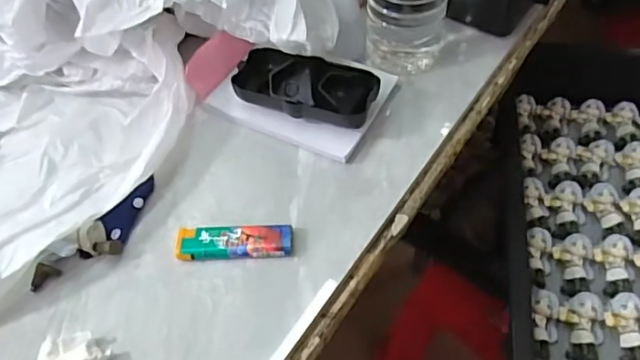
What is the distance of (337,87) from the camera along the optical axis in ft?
1.380

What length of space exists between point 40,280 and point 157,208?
8.9cm

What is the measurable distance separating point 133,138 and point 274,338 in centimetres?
17.4

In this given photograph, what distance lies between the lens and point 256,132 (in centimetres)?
43.9

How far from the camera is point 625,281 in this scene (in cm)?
52.0

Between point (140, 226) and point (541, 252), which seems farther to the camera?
point (541, 252)

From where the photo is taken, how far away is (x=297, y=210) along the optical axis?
39.3 cm

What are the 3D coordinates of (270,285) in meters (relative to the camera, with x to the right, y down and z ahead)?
(-0.032, 0.069, 0.358)

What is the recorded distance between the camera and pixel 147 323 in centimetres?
34.9

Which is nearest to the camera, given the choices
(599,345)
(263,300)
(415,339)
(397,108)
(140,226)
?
(263,300)

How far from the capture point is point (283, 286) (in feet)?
1.173

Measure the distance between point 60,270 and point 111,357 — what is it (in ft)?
0.259

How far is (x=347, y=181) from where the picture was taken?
401 mm

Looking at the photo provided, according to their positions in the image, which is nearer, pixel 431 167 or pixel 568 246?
pixel 431 167

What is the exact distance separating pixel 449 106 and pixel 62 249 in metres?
0.301

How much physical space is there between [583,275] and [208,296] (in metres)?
0.364

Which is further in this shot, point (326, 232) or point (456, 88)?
point (456, 88)

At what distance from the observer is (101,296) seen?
36.2 cm

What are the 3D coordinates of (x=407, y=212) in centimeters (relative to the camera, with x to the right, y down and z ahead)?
(6.4, 2.4, 39.8)

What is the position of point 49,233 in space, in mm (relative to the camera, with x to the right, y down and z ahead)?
(-172, 34, 352)

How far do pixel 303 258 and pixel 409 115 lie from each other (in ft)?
0.495

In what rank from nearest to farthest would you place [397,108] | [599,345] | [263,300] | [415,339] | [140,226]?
[263,300], [140,226], [397,108], [599,345], [415,339]

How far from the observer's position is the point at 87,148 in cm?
43.0
